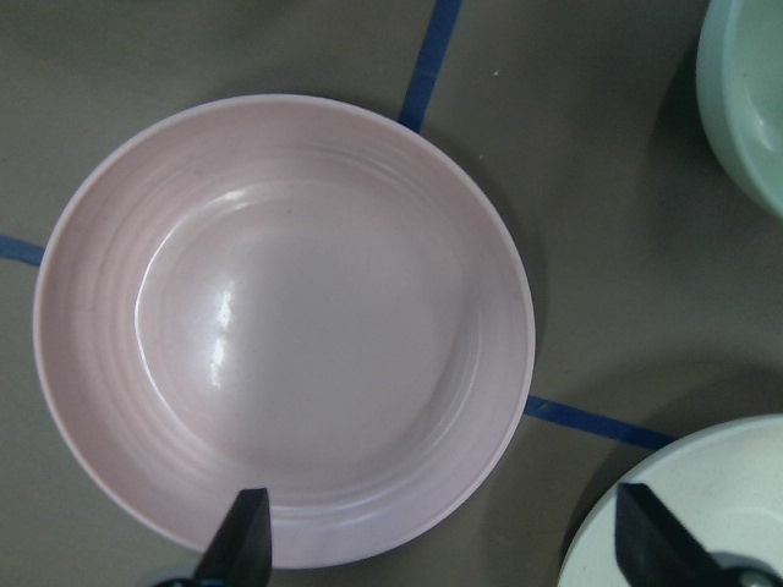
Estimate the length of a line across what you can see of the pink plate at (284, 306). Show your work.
Actual size ~ 20.2 cm
Opposite edges: (41, 273), (528, 385)
Size in pixels = sqrt((528 - 41)**2 + (385 - 273)**2) = 500 px
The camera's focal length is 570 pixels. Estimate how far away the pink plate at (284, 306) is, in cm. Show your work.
Distance = focal length * actual size / size in pixels = 570 * 20.2 / 500 = 23.0 cm
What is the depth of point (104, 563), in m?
0.26
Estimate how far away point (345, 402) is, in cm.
24.6
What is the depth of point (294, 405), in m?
0.24
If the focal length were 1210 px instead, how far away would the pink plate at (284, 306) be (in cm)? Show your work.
Distance = focal length * actual size / size in pixels = 1210 * 20.2 / 500 = 48.9 cm
